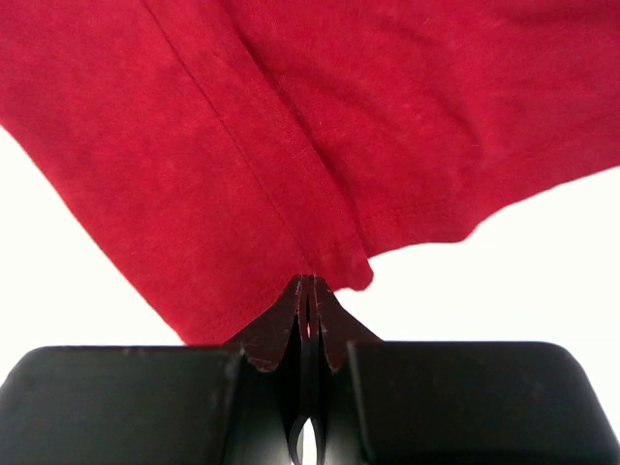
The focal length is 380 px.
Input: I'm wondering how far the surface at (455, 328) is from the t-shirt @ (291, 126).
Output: 5.6 inches
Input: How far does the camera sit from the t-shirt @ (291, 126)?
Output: 6.3 inches
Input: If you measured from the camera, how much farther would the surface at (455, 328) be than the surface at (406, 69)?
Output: 2.3 inches
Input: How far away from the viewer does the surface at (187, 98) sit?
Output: 6.1 inches
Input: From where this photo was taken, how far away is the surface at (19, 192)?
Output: 6.7 inches
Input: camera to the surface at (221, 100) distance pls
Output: 6.1 inches
